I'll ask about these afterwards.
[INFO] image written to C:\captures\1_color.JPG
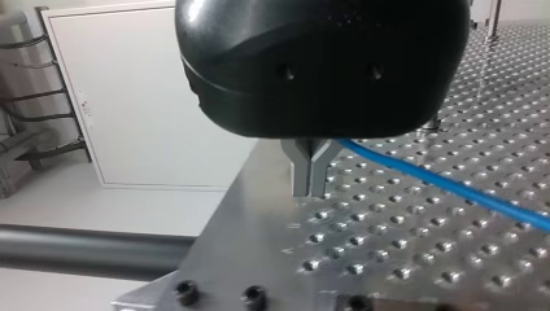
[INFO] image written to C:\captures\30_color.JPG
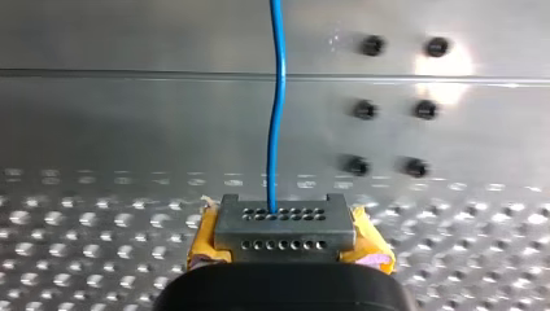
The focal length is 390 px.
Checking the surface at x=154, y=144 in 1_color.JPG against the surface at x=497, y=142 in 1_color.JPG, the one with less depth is the surface at x=497, y=142 in 1_color.JPG.
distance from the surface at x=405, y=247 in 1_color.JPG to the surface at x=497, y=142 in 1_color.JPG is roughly 141 millimetres
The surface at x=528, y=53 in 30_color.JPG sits 187 millimetres from the camera.
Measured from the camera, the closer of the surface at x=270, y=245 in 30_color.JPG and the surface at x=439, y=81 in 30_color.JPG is the surface at x=270, y=245 in 30_color.JPG.
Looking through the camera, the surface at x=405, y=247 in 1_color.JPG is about 188 millimetres away.
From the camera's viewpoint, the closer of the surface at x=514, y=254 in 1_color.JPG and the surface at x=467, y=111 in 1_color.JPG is the surface at x=514, y=254 in 1_color.JPG.
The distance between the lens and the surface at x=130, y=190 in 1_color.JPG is 1610 millimetres.
